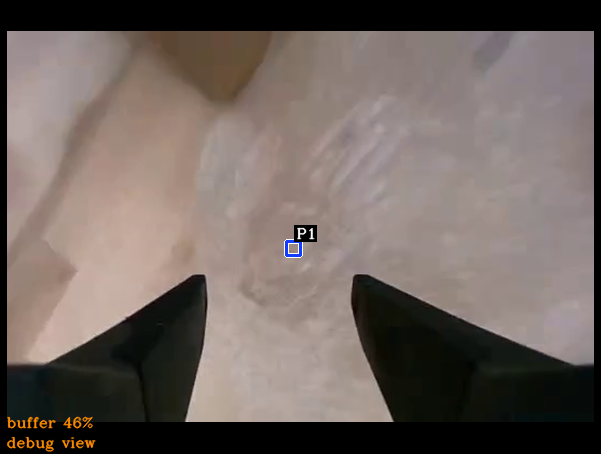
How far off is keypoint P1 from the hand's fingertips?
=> 69 millimeters
